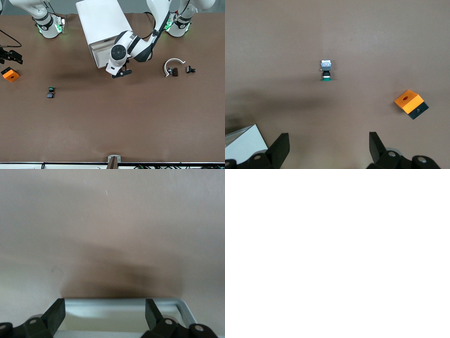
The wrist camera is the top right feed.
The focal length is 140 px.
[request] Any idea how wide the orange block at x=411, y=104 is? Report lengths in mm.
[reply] Somewhere near 95 millimeters.
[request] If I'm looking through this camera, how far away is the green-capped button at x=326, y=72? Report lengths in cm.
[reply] That's 50.7 centimeters.
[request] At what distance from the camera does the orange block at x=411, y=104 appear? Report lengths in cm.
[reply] 47.4 centimeters.
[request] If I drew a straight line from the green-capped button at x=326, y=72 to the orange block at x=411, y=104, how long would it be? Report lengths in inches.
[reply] roughly 12.7 inches
